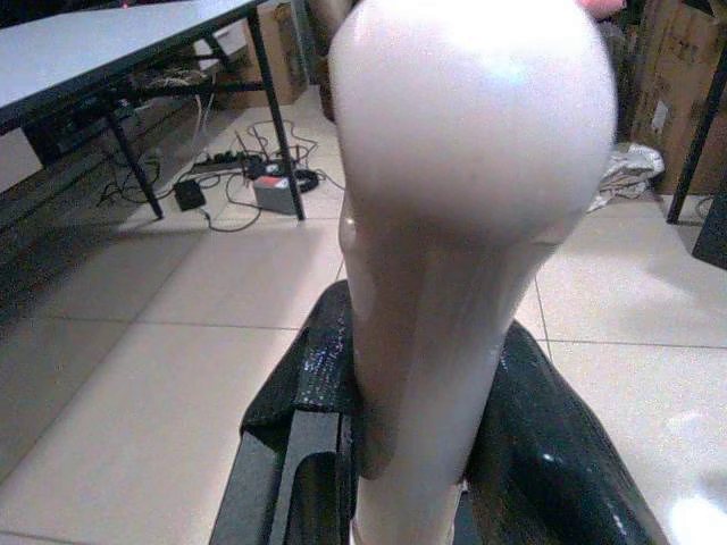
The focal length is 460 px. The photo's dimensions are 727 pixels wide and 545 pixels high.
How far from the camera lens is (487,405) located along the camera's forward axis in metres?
0.066

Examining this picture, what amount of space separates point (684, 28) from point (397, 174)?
162.0 centimetres

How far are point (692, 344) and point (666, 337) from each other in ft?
0.153

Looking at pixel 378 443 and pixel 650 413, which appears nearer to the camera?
pixel 378 443

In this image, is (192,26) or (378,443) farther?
(192,26)

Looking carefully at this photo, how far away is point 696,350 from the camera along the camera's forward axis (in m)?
0.937

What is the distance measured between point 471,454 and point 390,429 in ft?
0.053

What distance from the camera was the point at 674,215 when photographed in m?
1.256

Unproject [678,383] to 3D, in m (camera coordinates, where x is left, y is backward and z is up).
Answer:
(-0.601, -0.887, -0.208)

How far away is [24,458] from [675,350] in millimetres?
1316

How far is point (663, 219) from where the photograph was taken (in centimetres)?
128.8

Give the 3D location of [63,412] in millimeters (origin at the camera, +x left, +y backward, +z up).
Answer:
(643, -979, -292)

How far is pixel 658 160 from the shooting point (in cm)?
134.1

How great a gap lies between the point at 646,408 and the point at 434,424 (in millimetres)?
971

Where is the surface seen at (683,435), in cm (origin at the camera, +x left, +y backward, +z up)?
(-55.8, -81.3, -28.3)

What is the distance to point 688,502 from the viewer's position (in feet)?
2.409

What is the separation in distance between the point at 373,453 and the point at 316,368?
1.8 cm

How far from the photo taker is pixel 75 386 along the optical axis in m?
1.030

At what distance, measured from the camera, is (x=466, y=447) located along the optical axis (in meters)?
0.070

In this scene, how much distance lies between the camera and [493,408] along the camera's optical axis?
0.064 m

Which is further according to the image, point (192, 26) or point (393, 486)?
point (192, 26)
